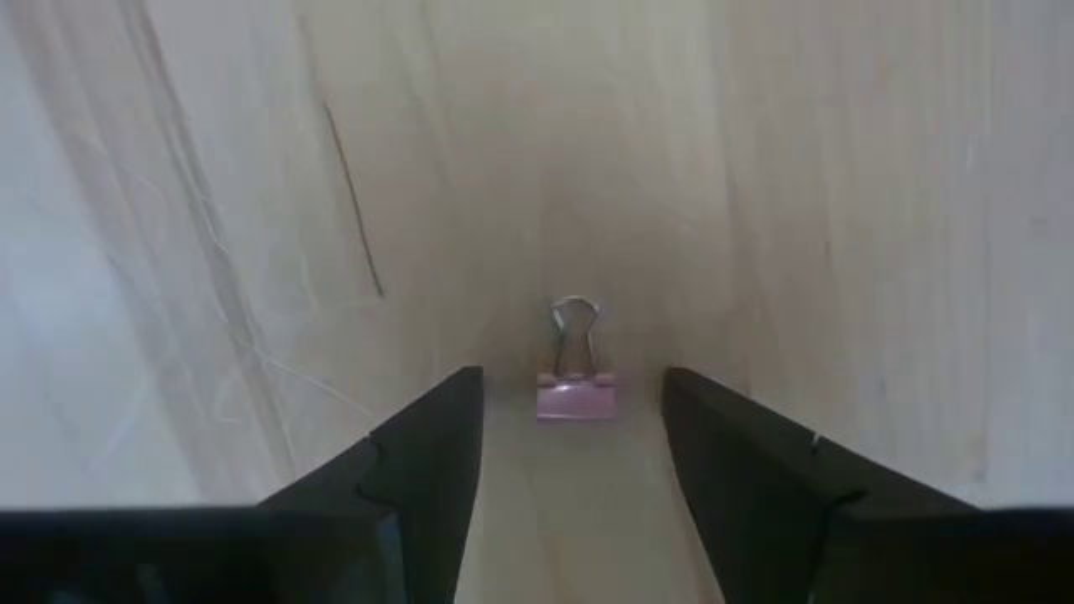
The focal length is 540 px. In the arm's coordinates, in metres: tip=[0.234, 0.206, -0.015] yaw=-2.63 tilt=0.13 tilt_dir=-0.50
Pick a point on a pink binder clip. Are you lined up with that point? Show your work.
Pink binder clip: at (576, 395)
Spot straight below the gripper: (590, 393)
Offset right in the image ≈ -0.003 m
Offset up in the image ≈ 0.004 m
Image right, in the arm's axes = (cos(yaw), sin(yaw)) = (cos(-2.63), sin(-2.63)) = (-0.872, -0.490)
Image up, in the arm's axes = (-sin(yaw), cos(yaw)) = (0.490, -0.872)
Move = offset right · image right + offset up · image up = -0.003 · (-0.872, -0.490) + 0.004 · (0.490, -0.872) = (0.005, -0.002) m
Goal = tip + move = (0.234, 0.206) + (0.005, -0.002) = (0.239, 0.204) m
Distance to move = √(0.005² + (-0.002)²) = 0.005 m
Lined up (within 0.02 m)? 0.005 < 0.02, so yes
